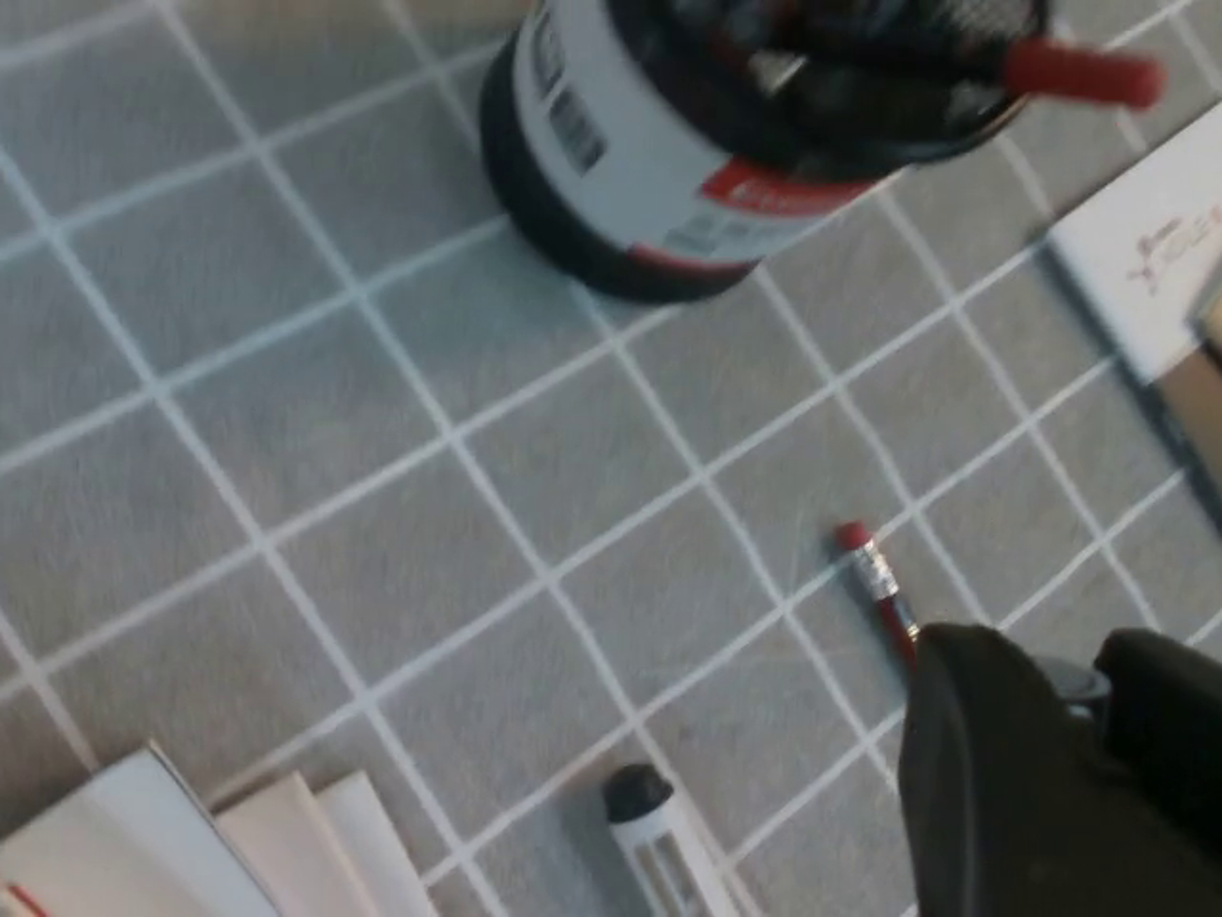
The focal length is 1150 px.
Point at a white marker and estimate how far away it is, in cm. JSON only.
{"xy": [659, 841], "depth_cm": 24.1}
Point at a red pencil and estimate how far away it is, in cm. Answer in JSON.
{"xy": [879, 583], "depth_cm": 28.2}
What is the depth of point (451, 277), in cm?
26.2
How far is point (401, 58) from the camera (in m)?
0.268
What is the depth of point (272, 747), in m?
0.230
